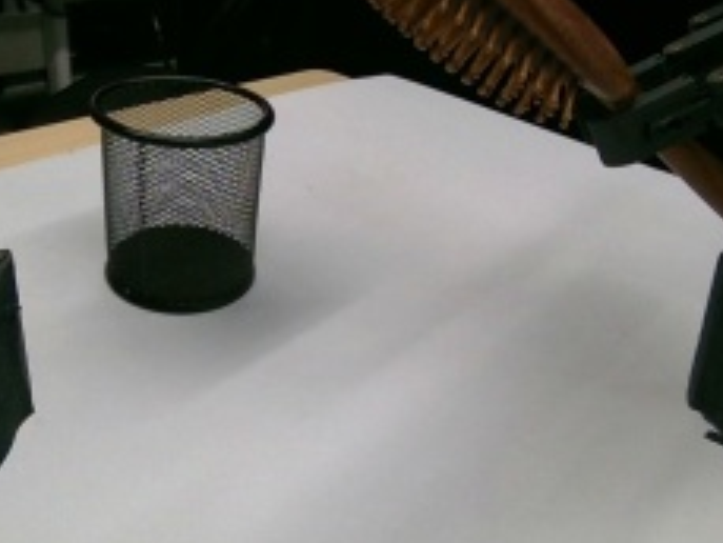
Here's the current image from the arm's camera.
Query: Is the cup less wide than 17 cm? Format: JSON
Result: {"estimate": true}
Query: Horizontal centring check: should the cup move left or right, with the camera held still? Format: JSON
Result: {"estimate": "right"}
